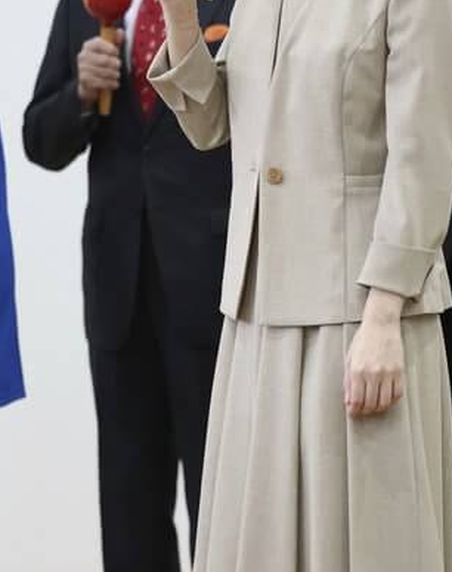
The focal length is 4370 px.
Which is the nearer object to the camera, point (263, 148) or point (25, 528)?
point (263, 148)

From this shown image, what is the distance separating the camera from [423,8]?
17.8ft

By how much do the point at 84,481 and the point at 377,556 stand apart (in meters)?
6.96

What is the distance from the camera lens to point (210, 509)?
570 centimetres

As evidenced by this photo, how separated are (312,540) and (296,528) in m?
0.04

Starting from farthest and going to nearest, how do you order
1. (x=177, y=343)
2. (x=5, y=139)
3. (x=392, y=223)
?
(x=5, y=139), (x=177, y=343), (x=392, y=223)

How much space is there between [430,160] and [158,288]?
9.29 feet

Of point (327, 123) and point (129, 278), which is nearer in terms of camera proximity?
point (327, 123)

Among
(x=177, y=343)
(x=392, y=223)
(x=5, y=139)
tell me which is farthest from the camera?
(x=5, y=139)

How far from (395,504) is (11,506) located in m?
6.79

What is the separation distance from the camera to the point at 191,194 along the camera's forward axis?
8057 millimetres

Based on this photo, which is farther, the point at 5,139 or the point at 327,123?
the point at 5,139

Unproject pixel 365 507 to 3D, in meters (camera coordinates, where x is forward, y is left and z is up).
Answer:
(5.42, -0.17, -0.27)

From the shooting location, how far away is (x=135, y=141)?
823cm

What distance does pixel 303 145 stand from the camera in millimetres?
5542

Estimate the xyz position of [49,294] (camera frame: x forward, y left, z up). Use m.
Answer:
(12.26, 0.50, -0.02)

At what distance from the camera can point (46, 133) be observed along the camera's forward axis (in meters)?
8.32

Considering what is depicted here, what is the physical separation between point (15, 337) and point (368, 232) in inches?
88.1

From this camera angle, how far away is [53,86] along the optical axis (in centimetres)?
854

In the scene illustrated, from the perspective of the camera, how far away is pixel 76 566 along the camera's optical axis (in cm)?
1229

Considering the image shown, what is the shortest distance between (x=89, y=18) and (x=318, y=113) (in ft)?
9.75

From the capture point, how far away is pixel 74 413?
12.3m

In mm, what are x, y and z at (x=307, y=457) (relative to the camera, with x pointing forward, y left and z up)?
(5494, -103, -216)
